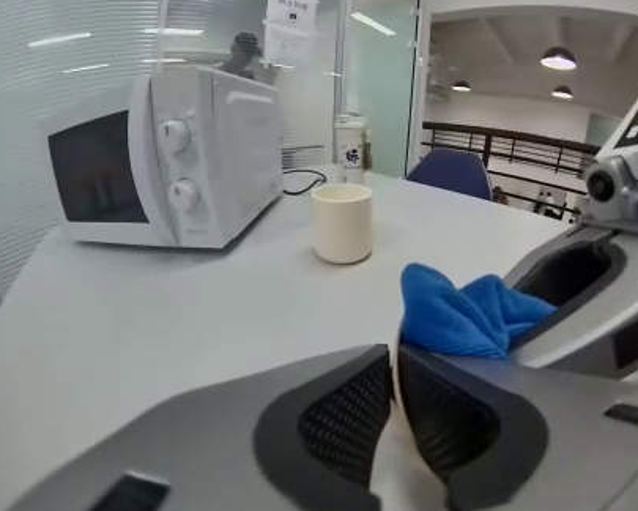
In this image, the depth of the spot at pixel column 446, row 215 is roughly 43.1 centimeters.
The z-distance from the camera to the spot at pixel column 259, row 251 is 37.5 centimeters.
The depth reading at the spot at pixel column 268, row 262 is 34.5 centimeters.
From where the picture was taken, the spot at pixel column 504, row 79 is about 236.7 centimeters away.
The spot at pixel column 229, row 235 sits 36.1 centimeters from the camera.
